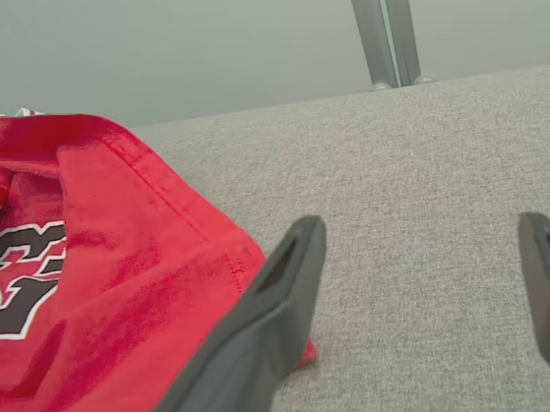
(1) How far apart, point to point, are point 471,392 and point 360,99? [inches] Roughly is fine. Reply in plain English.
Solution: ~11 inches
(2) How distant is point 93,302 from point 445,98? [inches] Roughly is fine. Reply in plain English.
Solution: They're about 10 inches apart.
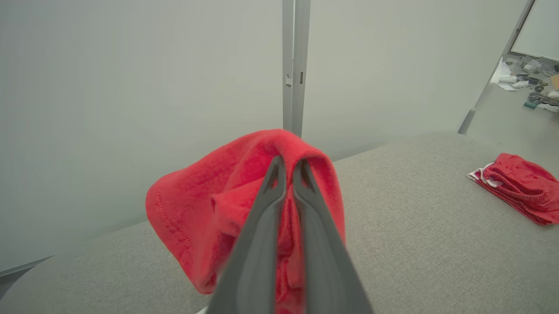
(3) How far apart, point to point, are point 198,35 and point 348,28? [inches] Roughly is fine. Reply in plain English.
Solution: ~16 inches
(4) How distant is point 473,166 from point 467,264? [inches] Roughly is fine. Reply in plain English.
Solution: They're about 11 inches apart.
